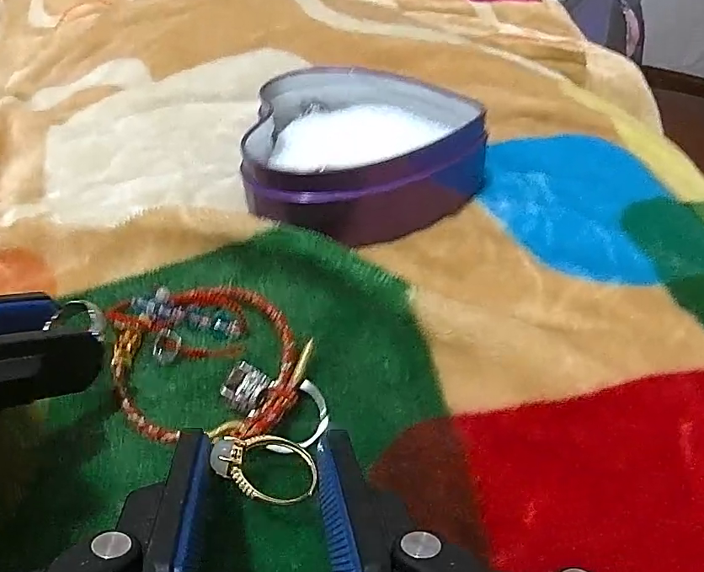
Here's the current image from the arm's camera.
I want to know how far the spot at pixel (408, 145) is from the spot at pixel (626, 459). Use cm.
13.9 cm
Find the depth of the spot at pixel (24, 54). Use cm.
45.6 cm
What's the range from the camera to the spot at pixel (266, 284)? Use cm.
17.1 cm
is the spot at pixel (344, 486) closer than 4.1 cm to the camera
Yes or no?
no
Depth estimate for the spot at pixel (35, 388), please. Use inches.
4.3 in
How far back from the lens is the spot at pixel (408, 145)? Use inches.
8.0 in
